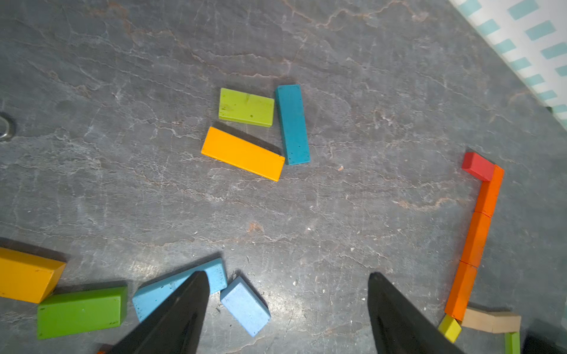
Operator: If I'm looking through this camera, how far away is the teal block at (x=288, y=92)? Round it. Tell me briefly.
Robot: Roughly 24 cm.
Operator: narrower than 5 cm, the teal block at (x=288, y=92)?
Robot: yes
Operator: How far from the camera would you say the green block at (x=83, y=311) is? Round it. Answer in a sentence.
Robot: The depth is 18 cm.
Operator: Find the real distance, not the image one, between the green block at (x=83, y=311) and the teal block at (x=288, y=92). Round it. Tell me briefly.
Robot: Around 29 cm, point to point.
